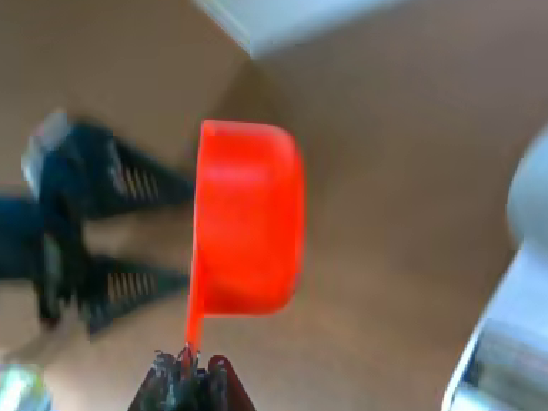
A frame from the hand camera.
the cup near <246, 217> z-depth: 0.109 m.
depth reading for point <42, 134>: 0.818 m.
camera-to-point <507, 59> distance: 0.477 m.
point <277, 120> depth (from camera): 0.758 m.
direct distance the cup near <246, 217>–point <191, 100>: 0.910 m.
